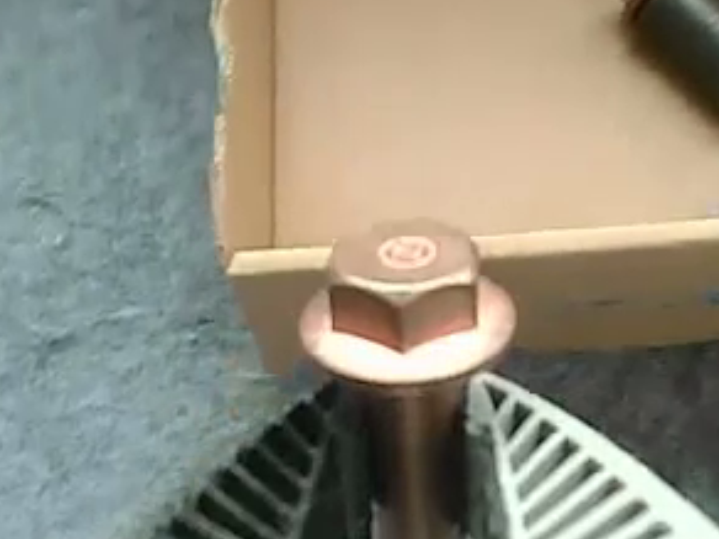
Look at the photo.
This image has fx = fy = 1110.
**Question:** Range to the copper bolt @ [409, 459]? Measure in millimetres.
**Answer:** about 116 mm

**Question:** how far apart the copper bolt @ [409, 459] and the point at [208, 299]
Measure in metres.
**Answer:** about 0.145 m

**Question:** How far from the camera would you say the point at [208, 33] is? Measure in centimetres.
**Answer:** about 28.1 cm

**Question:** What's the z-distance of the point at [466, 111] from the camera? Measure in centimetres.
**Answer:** about 26.3 cm

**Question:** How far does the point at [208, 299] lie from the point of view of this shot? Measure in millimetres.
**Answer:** about 254 mm

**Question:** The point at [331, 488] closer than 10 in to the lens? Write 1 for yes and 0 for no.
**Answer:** 1

